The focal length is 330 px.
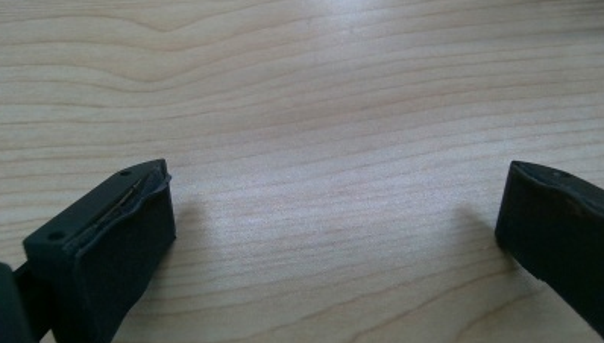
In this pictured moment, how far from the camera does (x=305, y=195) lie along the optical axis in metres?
0.105

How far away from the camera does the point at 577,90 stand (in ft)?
0.398

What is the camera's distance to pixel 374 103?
0.119 m

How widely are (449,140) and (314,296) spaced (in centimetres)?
6.9

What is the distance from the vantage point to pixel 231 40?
0.425ft

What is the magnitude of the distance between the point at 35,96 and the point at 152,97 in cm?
4.3

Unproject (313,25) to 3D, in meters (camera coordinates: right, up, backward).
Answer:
(0.005, 0.060, -0.133)

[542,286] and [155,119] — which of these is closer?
[542,286]

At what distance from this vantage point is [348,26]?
133 mm

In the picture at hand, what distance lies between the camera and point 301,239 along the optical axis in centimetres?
9.9

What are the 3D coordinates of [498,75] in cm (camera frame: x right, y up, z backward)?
(7.5, 3.7, -12.4)

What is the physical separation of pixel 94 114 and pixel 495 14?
0.163m

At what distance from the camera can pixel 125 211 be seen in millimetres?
65

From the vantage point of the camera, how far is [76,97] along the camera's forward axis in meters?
0.119

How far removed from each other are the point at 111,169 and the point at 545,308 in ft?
0.449

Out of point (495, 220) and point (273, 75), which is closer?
point (495, 220)

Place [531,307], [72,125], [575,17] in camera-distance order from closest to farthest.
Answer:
[531,307], [72,125], [575,17]

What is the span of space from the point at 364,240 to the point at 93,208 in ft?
0.231

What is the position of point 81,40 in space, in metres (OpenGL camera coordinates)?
(-0.088, 0.053, -0.130)

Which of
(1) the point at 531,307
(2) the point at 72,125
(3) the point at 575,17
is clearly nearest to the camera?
(1) the point at 531,307

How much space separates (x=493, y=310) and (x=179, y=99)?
4.72 inches

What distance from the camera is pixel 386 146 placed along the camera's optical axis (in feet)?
0.367
